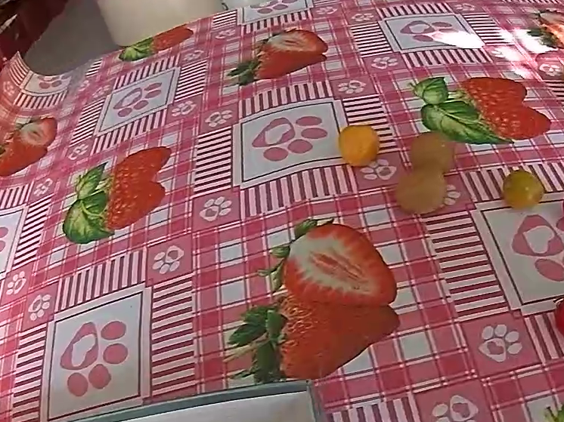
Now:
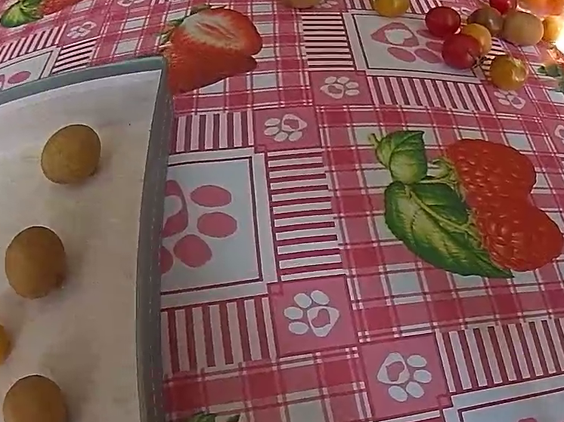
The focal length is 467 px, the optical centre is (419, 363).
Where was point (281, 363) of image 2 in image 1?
out of view
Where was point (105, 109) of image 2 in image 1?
[247, 420]
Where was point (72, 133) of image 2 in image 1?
out of view
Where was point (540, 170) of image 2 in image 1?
out of view
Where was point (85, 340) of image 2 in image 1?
out of view
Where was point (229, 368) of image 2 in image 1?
out of view
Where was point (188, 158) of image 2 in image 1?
out of view
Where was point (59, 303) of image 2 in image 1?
out of view
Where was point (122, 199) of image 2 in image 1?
out of view
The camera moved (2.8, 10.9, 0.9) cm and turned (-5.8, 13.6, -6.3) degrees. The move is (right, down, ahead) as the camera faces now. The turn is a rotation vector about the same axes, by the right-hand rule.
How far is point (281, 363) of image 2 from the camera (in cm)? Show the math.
In image 1: out of view, so can't triangulate
Depth by eye ≈ 15.8 cm
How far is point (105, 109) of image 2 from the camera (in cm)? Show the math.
In image 1: (247, 420)
Lens distortion: too large to triangulate
Depth by eye ≈ 14.9 cm
